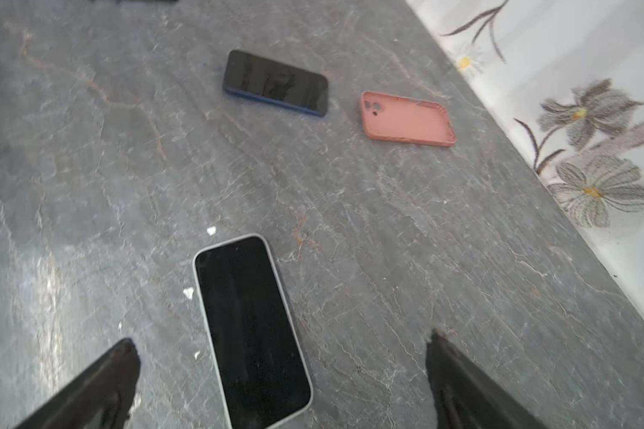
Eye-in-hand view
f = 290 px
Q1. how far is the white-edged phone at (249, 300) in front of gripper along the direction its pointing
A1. ~13.6 cm

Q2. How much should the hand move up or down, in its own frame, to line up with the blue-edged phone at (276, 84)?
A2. Up 3.1 cm

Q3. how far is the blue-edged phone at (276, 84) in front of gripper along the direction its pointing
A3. ~35.8 cm

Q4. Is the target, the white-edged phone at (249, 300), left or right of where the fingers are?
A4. Left

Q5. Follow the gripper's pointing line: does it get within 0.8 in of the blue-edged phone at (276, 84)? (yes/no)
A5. No

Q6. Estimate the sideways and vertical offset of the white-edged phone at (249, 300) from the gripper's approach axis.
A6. Left 2.5 cm, down 11.8 cm

